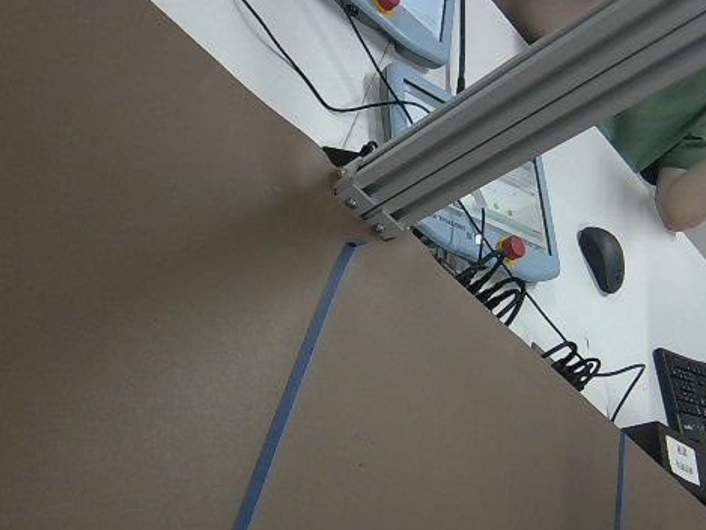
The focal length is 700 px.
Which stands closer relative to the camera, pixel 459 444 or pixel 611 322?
pixel 459 444

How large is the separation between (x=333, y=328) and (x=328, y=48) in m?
0.418

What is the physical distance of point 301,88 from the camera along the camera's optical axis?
2.487 feet

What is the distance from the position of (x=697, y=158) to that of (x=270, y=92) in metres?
0.947

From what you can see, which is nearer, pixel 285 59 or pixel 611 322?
pixel 285 59

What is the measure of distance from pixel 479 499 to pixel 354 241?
0.232m

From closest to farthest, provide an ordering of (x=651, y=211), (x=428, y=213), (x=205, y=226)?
(x=205, y=226) → (x=428, y=213) → (x=651, y=211)

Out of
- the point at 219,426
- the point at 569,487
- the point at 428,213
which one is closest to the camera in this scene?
the point at 219,426

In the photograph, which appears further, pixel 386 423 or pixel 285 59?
pixel 285 59

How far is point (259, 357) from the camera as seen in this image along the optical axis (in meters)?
0.462

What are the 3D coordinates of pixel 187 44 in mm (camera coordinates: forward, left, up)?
(520, 120, 160)

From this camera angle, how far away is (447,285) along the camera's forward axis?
62.8 centimetres

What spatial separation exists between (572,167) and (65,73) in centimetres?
88.5

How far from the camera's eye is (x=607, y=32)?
0.409m

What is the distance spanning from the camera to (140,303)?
419 mm

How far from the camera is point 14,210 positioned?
39.0 centimetres

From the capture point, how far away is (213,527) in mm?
397

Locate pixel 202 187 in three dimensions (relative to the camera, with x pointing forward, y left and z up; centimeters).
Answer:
(48.2, 10.2, 5.2)

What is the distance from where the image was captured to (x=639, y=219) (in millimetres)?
1258

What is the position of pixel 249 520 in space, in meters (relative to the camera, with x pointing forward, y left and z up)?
(0.414, 0.062, -0.153)

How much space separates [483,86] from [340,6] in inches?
17.34

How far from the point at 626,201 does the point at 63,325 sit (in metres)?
1.093

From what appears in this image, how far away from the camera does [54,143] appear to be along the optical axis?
1.382 feet
